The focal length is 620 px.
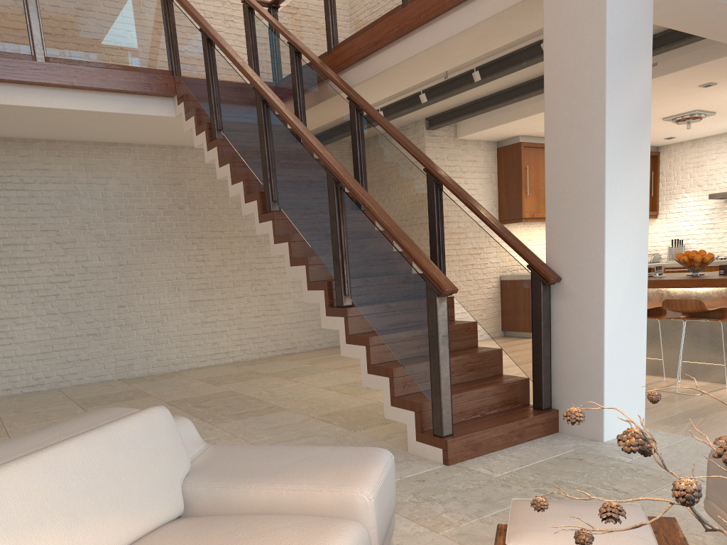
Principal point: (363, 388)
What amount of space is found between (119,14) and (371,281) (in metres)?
4.30

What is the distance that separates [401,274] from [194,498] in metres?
2.13

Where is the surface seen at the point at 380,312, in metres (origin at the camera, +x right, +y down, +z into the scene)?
(0.11, -0.50, 4.07)

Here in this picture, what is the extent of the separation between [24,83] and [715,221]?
9.55m

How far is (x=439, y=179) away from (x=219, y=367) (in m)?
4.58

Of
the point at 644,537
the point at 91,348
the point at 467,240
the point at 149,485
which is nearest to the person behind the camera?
the point at 644,537

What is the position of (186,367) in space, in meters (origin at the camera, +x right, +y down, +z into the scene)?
(-2.38, -0.28, 8.31)

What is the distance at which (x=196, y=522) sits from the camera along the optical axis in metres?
2.05

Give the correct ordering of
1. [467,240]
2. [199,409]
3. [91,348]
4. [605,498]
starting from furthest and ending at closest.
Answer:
1. [91,348]
2. [199,409]
3. [467,240]
4. [605,498]

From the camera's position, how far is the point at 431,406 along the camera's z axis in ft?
12.7

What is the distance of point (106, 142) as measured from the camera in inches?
292

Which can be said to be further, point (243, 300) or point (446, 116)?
point (243, 300)

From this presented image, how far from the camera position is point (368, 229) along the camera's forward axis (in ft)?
13.2

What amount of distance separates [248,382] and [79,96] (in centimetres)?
327

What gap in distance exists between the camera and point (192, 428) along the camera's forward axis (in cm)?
252

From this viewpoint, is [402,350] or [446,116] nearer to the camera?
[402,350]

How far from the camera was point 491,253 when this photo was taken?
4.38 metres

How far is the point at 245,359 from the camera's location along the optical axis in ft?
28.8

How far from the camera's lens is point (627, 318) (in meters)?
3.91

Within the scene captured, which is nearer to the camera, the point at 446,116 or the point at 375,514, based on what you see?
the point at 375,514

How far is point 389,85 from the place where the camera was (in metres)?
5.88

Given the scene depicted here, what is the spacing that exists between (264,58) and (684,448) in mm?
5705

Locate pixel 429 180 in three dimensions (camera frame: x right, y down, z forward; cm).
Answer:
(51, -159, 474)
